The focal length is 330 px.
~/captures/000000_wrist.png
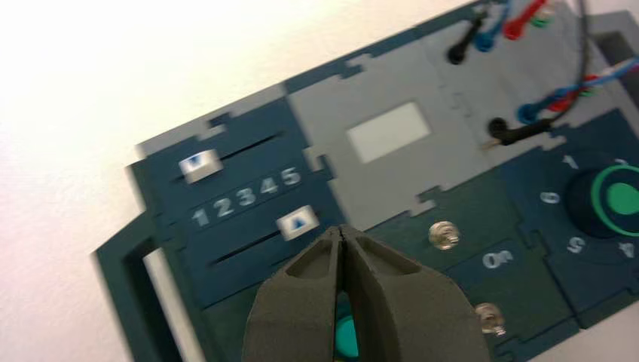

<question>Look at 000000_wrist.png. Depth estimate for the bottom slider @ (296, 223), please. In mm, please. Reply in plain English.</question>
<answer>It's about 195 mm away.</answer>
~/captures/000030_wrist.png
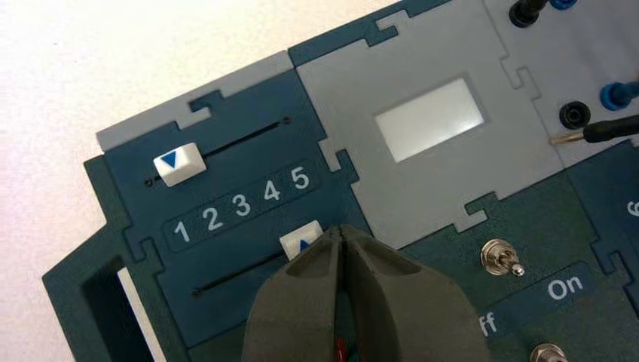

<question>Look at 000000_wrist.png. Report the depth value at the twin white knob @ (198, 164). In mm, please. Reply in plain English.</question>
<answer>Maybe 187 mm.</answer>
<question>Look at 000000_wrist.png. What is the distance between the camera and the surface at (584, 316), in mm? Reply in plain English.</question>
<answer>The camera is 194 mm from the surface at (584, 316).</answer>
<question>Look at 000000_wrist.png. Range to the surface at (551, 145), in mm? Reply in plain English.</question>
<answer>About 210 mm.</answer>
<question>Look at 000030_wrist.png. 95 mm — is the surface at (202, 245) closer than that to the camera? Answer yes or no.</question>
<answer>No</answer>
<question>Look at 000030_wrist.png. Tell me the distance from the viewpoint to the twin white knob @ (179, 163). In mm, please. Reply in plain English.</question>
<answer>Close to 136 mm.</answer>
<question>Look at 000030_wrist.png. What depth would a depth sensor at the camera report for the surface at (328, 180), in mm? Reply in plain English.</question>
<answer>Looks like 153 mm.</answer>
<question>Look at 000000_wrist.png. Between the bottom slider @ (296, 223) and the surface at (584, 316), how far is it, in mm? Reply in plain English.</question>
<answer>It comes to 181 mm.</answer>
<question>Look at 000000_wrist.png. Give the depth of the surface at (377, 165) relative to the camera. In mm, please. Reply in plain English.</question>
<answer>204 mm.</answer>
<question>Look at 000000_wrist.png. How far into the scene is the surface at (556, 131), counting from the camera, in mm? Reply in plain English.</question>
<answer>Estimated at 212 mm.</answer>
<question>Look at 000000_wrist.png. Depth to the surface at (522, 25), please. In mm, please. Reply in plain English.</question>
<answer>216 mm.</answer>
